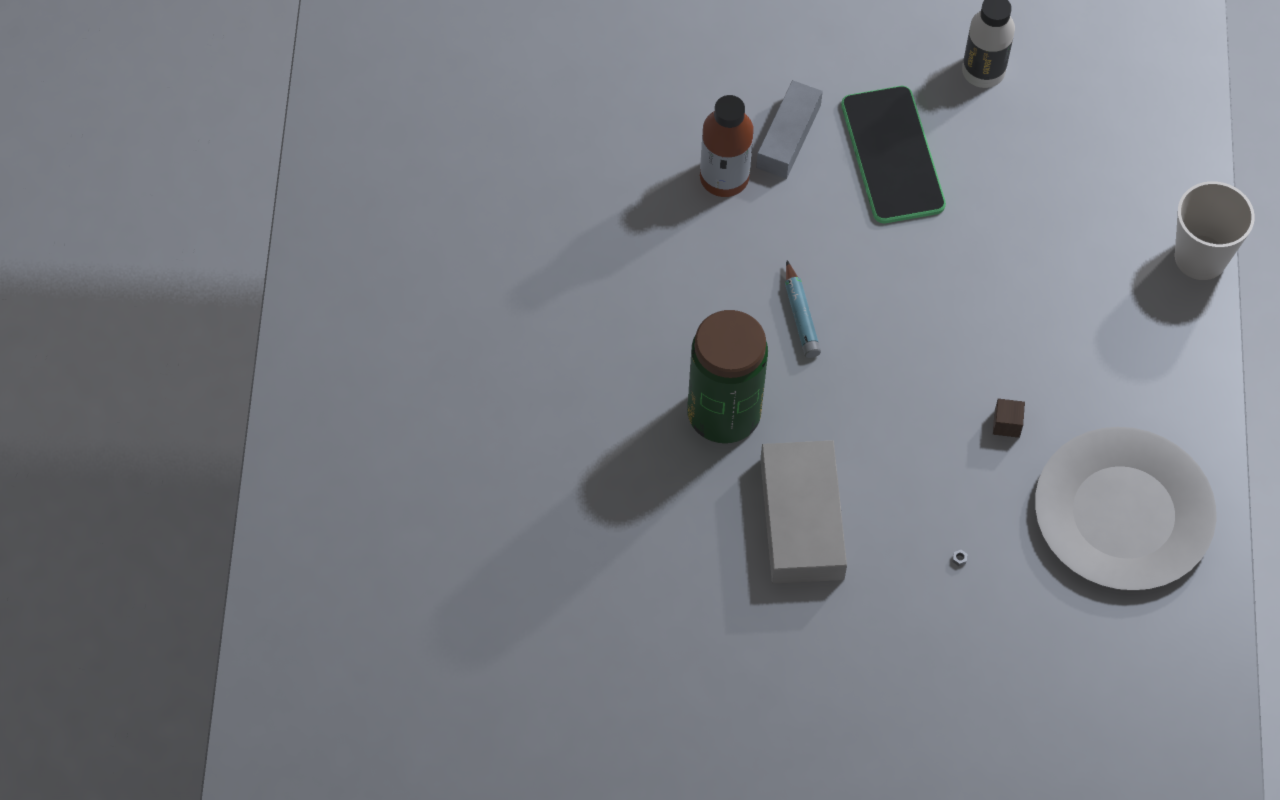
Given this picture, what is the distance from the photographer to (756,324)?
2.860 metres

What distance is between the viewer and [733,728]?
282.9 cm

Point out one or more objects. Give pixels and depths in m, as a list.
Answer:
- block (1008, 418): 2.955 m
- bottle (726, 148): 3.019 m

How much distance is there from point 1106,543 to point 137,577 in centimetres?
138.2

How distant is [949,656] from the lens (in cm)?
286.7

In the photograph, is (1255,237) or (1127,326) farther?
(1255,237)

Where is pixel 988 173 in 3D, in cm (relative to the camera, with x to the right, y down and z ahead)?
(35.5, -23.1, 311.6)

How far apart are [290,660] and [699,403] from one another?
0.455m

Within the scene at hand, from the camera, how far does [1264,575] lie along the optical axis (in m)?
3.821

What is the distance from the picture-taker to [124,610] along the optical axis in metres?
3.772

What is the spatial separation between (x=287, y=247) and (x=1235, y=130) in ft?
5.210

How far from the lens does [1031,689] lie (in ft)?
9.359

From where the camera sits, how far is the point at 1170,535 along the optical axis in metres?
2.925

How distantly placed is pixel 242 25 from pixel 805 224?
1.348 m

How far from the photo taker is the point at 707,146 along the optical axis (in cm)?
303.3

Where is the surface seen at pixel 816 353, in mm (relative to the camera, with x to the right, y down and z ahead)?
(173, -46, 3005)

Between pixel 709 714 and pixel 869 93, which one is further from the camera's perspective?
pixel 869 93

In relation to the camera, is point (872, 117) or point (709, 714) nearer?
point (709, 714)
